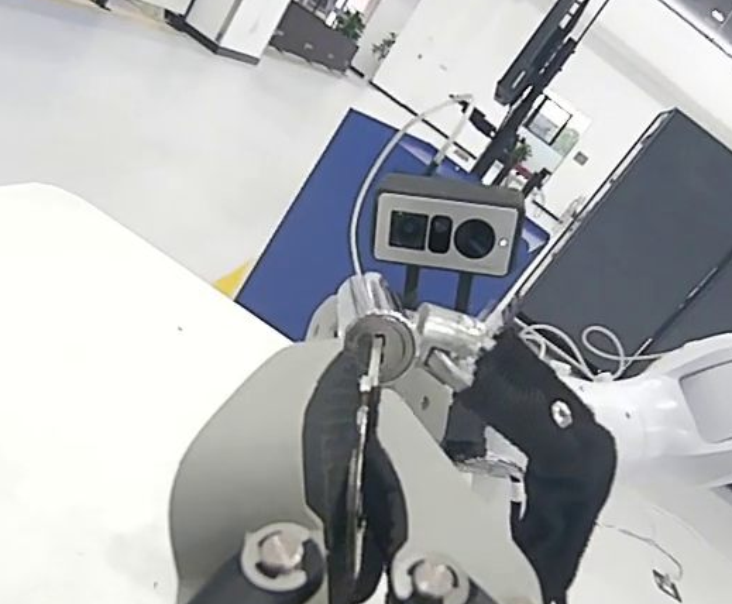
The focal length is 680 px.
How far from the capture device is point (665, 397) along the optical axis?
48.4cm

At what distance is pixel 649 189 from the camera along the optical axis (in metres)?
3.94

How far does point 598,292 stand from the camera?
4.17 metres

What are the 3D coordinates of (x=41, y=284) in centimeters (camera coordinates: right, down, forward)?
(-28.5, -1.6, 59.4)

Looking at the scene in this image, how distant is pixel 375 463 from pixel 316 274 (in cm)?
118.7

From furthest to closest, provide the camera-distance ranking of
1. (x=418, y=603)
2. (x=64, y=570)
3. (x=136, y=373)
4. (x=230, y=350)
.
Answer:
(x=230, y=350) > (x=136, y=373) > (x=64, y=570) > (x=418, y=603)

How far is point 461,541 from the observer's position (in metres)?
0.10

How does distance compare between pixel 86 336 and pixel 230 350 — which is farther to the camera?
pixel 230 350

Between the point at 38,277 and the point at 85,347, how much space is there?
10.0 cm

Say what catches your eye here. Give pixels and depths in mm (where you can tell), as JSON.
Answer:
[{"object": "silver lock", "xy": [382, 339]}, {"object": "black pouch", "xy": [550, 481], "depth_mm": 185}]

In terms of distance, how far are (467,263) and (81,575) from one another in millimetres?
270

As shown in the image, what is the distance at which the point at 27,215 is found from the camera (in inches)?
26.85

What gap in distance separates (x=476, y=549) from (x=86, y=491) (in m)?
0.38

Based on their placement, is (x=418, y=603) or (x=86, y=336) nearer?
(x=418, y=603)

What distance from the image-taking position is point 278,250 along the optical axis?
4.302 ft

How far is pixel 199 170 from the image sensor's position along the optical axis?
339.7 cm

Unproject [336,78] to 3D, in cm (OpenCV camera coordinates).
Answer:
(-29.9, -222.7, 715.0)

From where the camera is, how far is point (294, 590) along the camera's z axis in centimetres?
8.2
